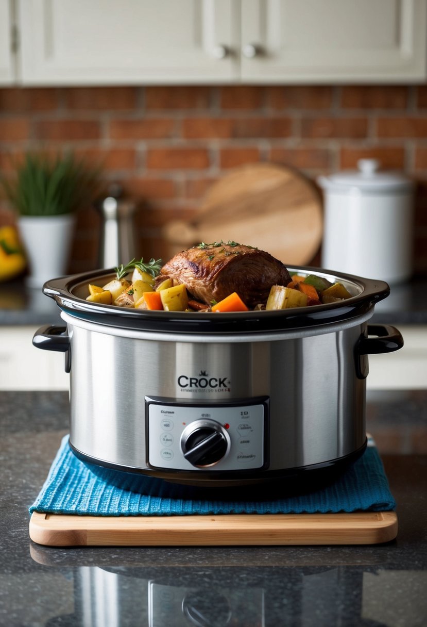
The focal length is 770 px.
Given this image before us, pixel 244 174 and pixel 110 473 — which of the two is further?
pixel 244 174

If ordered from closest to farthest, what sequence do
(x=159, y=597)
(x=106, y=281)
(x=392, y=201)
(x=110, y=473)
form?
(x=159, y=597) < (x=110, y=473) < (x=106, y=281) < (x=392, y=201)

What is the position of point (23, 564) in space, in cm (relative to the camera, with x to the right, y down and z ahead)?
(-19, 25, 78)

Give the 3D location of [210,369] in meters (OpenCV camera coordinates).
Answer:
(0.00, 0.06, 0.79)

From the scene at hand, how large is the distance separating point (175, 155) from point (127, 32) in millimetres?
538

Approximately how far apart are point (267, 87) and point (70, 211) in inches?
31.5

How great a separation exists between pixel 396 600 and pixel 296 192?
6.64ft

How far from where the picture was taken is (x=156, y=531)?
80cm

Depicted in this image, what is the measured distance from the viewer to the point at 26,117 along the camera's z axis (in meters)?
2.71

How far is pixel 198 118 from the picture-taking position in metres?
2.68

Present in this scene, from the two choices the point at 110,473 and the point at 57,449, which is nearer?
the point at 110,473

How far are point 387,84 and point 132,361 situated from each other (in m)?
2.10

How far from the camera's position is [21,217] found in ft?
8.23

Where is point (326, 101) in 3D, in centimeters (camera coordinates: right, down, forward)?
(39, -73, 265)

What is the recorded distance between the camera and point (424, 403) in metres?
1.32

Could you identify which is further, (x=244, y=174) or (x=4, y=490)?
(x=244, y=174)

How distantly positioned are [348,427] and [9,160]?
2162 mm

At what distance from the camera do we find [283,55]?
228 cm

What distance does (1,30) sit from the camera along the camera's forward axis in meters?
2.29

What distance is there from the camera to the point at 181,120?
2.68 meters

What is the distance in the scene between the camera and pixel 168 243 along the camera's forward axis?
106 inches

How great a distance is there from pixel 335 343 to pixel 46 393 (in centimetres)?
72

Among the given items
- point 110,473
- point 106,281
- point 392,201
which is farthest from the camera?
point 392,201
